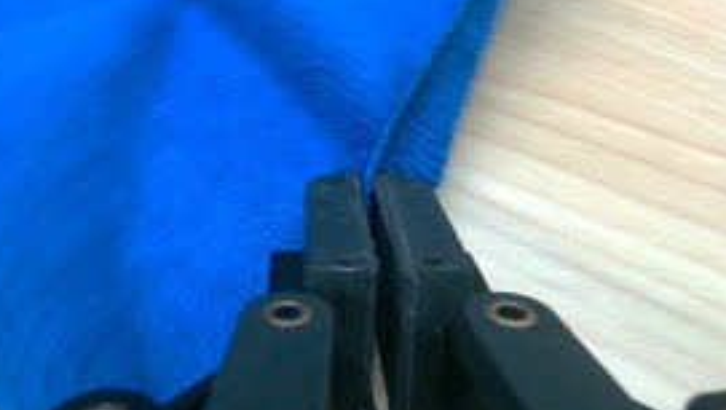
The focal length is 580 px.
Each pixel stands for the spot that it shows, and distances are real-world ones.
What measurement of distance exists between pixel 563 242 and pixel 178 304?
0.247 feet

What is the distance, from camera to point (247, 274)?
10.2 cm

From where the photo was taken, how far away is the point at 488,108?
0.129 metres

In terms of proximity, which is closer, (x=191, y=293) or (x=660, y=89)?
(x=191, y=293)

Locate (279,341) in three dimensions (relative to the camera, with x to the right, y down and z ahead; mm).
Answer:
(-10, 15, 66)

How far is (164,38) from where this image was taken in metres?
0.133

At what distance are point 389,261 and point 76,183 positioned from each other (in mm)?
66

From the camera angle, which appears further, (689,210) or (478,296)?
(689,210)

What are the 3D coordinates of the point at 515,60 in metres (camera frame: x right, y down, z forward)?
(0.035, -0.033, 0.136)

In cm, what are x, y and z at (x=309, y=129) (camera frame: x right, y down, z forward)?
(-1.1, -1.6, 12.0)

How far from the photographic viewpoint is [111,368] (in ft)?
0.307

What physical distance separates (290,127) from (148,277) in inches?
1.64

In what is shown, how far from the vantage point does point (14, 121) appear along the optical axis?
0.378 ft

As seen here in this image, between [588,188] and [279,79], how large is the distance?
0.069 metres

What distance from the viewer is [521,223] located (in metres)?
0.121

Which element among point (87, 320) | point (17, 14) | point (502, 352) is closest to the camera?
point (502, 352)

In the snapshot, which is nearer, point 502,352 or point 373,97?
point 502,352

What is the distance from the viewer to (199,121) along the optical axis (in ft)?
0.395

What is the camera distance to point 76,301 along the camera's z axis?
0.097 metres

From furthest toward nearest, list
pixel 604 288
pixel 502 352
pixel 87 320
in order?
1. pixel 604 288
2. pixel 87 320
3. pixel 502 352

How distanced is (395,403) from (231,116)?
69 mm

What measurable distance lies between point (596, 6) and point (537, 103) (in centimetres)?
3.2

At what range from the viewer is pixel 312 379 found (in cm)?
6.0
